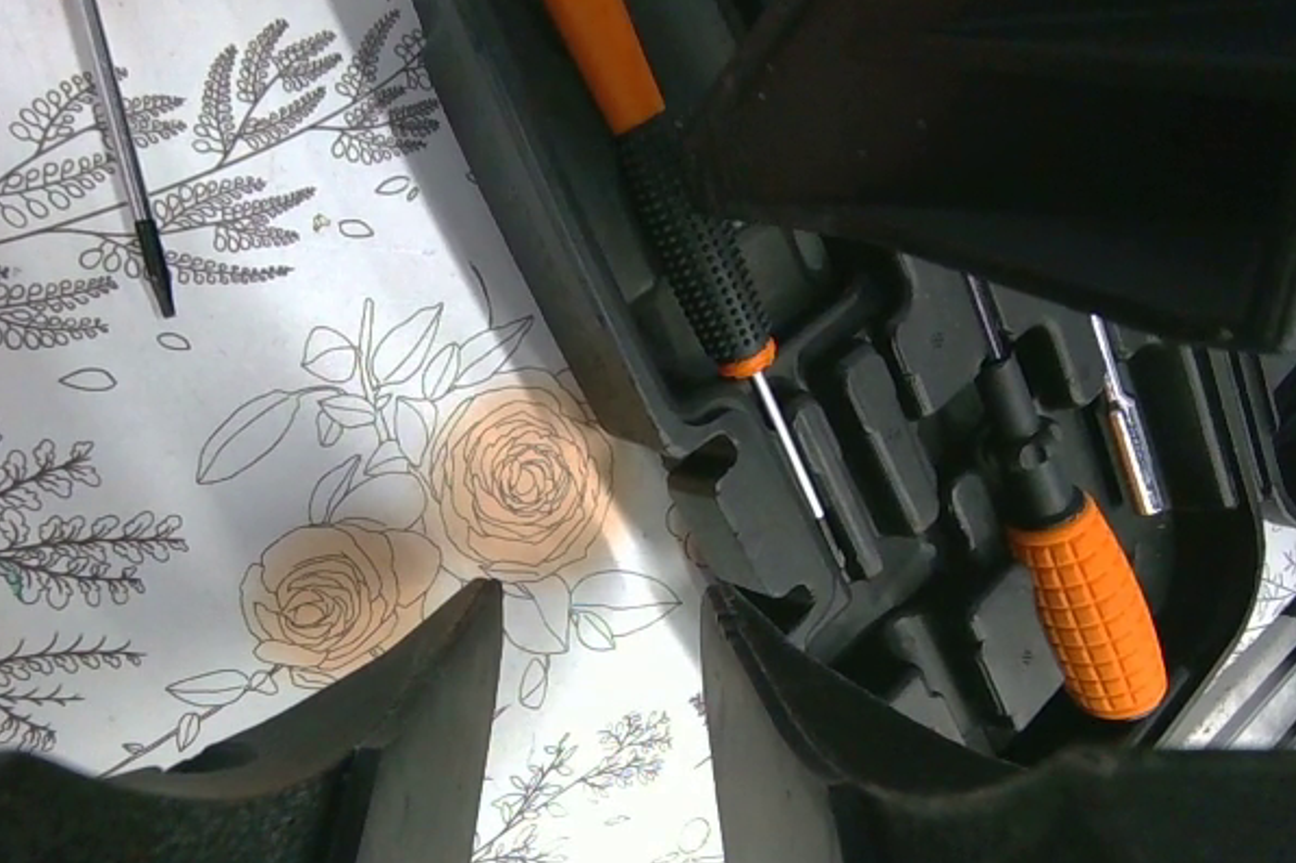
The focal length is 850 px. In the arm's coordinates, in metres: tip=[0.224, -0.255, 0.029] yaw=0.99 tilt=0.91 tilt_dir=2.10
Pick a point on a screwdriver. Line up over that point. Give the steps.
Screwdriver: at (696, 251)
Spot straight below the gripper: (549, 578)
Error right in the picture ≈ 0.015 m
Error up in the picture ≈ 0.060 m
Picture right, in the arm's axes = (cos(yaw), sin(yaw)) = (cos(0.99), sin(0.99)) = (0.549, 0.836)
Picture up, in the arm's axes = (-sin(yaw), cos(yaw)) = (-0.836, 0.549)
Move = error right · picture right + error up · picture up = 0.015 · (0.549, 0.836) + 0.060 · (-0.836, 0.549) = (-0.042, 0.045) m
New position = tip + move = (0.224, -0.255) + (-0.042, 0.045) = (0.182, -0.210) m
Length of the move = √((-0.042)² + 0.045²) = 0.062 m
Lined up before moving (within 0.02 m)? 0.062 ≥ 0.02, so no
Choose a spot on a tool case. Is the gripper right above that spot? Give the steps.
Tool case: at (925, 620)
Spot straight below the gripper: (549, 578)
Error right in the picture ≈ 0.087 m
Error up in the picture ≈ -0.016 m
Picture right, in the arm's axes = (cos(yaw), sin(yaw)) = (cos(0.99), sin(0.99)) = (0.549, 0.836)
Picture up, in the arm's axes = (-sin(yaw), cos(yaw)) = (-0.836, 0.549)
Move = error right · picture right + error up · picture up = 0.087 · (0.549, 0.836) + (-0.016) · (-0.836, 0.549) = (0.061, 0.064) m
New position = tip + move = (0.224, -0.255) + (0.061, 0.064) = (0.285, -0.191) m
Length of the move = √(0.061² + 0.064²) = 0.088 m
Lined up (within 0.02 m)? 0.088 ≥ 0.02, so no
